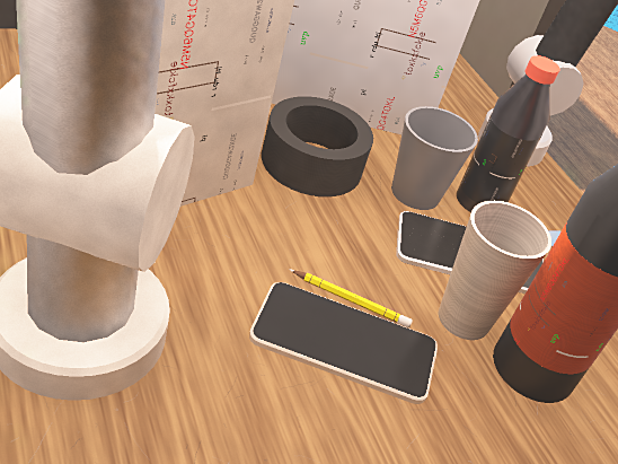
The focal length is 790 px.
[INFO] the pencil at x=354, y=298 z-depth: 27 in
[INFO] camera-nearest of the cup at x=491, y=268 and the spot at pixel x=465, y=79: the cup at x=491, y=268
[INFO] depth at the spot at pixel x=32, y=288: 21 in
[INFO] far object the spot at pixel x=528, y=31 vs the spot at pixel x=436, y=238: the spot at pixel x=528, y=31
